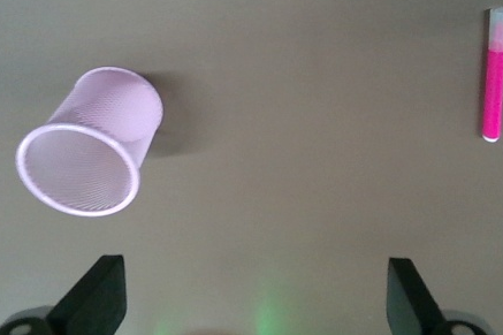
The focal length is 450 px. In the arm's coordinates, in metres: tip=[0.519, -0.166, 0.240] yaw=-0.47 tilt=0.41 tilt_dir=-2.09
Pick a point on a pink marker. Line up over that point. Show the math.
Pink marker: at (500, 14)
Where the gripper would land: (277, 47)
Offset right in the image ≈ 0.184 m
Offset up in the image ≈ 0.029 m
Image right, in the arm's axes = (cos(yaw), sin(yaw)) = (cos(-0.47), sin(-0.47)) = (0.892, -0.453)
Image up, in the arm's axes = (-sin(yaw), cos(yaw)) = (0.453, 0.892)
Move = offset right * image right + offset up * image up = 0.184 * (0.892, -0.453) + 0.029 * (0.453, 0.892) = (0.177, -0.057) m
New position = tip + move = (0.519, -0.166) + (0.177, -0.057) = (0.696, -0.223) m
Distance to move = sqrt(0.177^2 + (-0.057)^2) = 0.186 m
Lined up before the move (within 0.02 m)? 0.186 >= 0.02, so no
